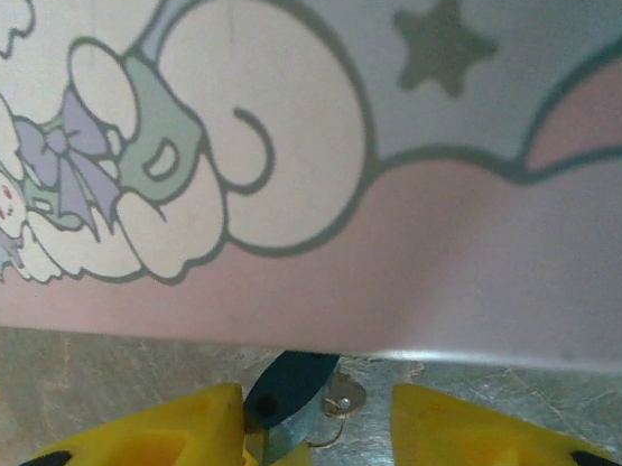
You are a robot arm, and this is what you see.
The surface at (x=337, y=407) is more remote from the camera than the surface at (x=563, y=411) by 4.8 centimeters.
The surface at (x=26, y=419) is at a depth of 43.4 centimeters.
From the viewpoint of this photo, the surface at (x=225, y=401) is 8.0 centimeters away.
